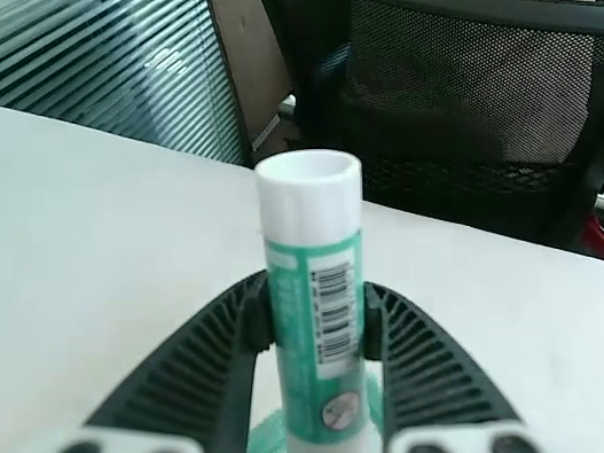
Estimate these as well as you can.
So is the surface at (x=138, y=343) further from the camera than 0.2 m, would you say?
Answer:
Yes.
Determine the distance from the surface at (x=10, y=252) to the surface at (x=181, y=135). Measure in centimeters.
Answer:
Close to 84.2 cm.
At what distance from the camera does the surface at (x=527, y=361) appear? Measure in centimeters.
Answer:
It's roughly 38.7 cm from the lens.
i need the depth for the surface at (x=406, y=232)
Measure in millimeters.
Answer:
Approximately 484 mm.
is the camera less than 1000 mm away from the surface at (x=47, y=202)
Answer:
Yes.
